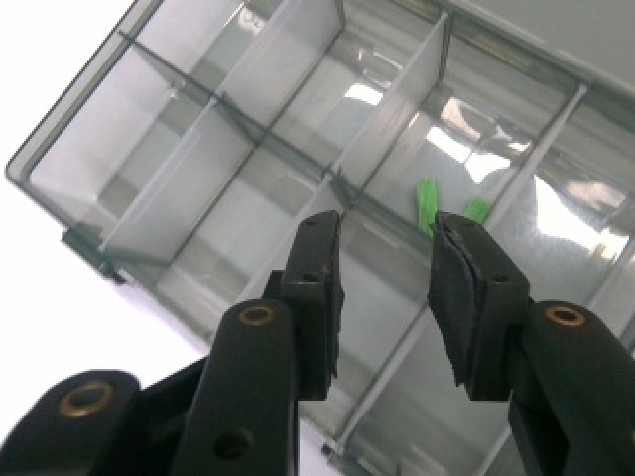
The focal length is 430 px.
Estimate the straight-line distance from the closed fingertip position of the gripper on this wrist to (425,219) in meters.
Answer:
0.06

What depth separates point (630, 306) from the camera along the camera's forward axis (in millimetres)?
145

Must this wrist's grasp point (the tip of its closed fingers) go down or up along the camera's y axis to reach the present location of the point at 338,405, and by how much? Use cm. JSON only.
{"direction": "down", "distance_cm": 5.6}

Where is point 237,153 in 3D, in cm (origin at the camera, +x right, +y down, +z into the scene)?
(-3.2, -3.4, 17.5)

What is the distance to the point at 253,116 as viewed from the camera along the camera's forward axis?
0.17m

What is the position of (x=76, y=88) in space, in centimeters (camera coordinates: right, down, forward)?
(-8.4, -5.3, 15.8)

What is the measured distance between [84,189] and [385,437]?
6.24 inches

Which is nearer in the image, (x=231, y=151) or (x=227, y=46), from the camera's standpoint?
(x=231, y=151)

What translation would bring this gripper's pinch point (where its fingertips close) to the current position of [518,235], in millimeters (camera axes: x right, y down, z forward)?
(57, -8, 44)

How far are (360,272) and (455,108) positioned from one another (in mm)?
76

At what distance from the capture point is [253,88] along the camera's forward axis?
15.7cm

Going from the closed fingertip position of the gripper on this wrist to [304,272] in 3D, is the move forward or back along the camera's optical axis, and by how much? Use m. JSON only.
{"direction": "back", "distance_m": 0.032}

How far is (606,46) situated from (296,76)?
0.12 m

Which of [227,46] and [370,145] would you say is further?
[227,46]

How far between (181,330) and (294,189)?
7.3 centimetres

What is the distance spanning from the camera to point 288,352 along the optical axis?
6.3cm

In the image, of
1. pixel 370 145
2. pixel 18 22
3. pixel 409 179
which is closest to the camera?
pixel 370 145

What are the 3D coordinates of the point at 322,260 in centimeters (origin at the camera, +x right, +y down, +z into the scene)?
(0.1, 0.4, 8.3)

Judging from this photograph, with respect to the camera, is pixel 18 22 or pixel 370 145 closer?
pixel 370 145

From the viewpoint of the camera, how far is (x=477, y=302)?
72 mm

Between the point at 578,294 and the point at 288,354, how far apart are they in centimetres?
13.0

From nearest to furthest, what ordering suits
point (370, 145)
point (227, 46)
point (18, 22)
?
point (370, 145)
point (227, 46)
point (18, 22)

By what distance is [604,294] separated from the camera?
147mm

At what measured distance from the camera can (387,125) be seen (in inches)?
5.91

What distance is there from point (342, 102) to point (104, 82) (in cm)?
8.9

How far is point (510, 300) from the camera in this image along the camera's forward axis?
0.07 m

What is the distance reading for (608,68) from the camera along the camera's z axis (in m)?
0.16
